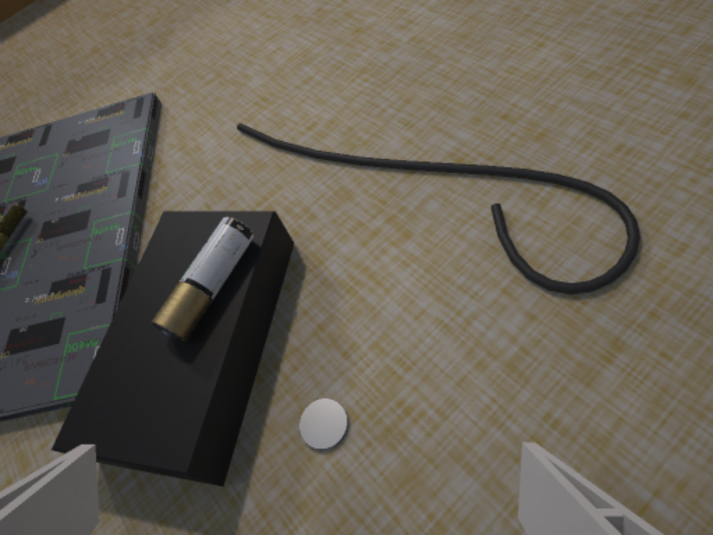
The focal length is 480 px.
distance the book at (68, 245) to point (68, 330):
5 cm
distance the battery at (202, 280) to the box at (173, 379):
4 cm
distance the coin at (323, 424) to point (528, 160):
15 cm
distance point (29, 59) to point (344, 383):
40 cm
